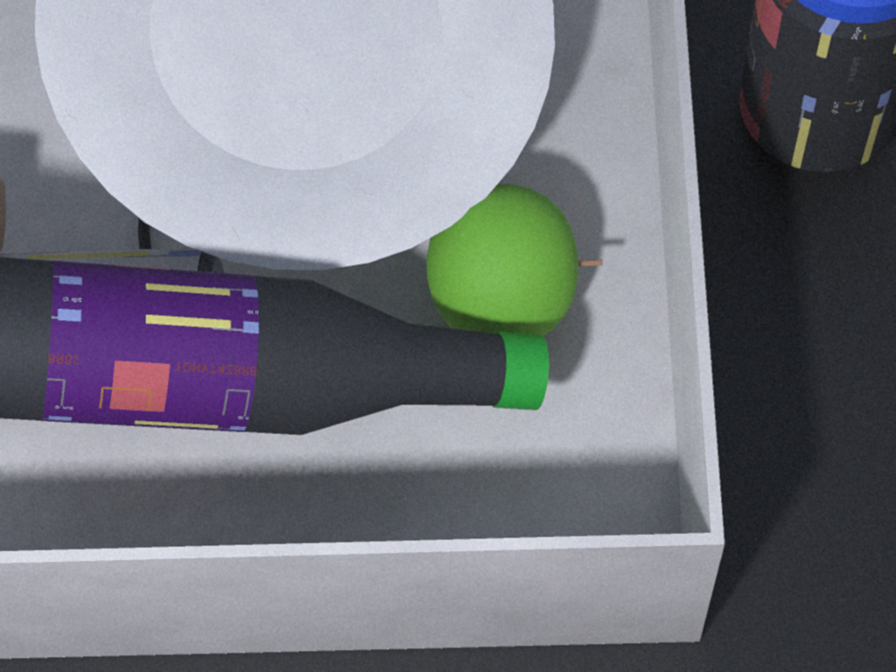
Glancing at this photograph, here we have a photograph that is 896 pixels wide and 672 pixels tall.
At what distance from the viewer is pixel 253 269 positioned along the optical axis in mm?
875

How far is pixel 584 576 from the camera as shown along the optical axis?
0.722 metres

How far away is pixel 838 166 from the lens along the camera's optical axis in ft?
2.877

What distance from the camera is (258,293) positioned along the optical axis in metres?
0.749

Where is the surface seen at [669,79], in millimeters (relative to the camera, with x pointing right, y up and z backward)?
(90, 104, -812)

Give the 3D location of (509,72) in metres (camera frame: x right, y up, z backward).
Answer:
(0.025, 0.109, -0.830)

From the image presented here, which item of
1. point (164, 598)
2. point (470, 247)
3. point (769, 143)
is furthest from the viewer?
point (769, 143)

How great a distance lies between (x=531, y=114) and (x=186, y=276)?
0.165m

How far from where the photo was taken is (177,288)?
2.434ft

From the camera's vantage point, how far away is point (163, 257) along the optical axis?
0.810 metres

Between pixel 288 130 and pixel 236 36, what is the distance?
4.6 cm

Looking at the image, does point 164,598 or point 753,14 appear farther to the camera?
point 753,14

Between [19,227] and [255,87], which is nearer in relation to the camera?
[255,87]

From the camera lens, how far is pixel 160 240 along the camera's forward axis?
2.895 ft

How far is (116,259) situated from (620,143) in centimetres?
23.2

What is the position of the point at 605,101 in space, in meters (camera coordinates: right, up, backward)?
(0.071, 0.105, -0.902)

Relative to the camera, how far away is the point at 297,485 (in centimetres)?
83.2

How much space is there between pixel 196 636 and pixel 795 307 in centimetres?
28.9

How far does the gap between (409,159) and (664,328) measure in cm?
13.2

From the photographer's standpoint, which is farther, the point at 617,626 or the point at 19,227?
the point at 19,227

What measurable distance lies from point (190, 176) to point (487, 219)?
121 mm

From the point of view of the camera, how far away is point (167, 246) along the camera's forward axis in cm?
88.1

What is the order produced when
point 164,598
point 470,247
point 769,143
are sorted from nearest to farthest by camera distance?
point 164,598 < point 470,247 < point 769,143
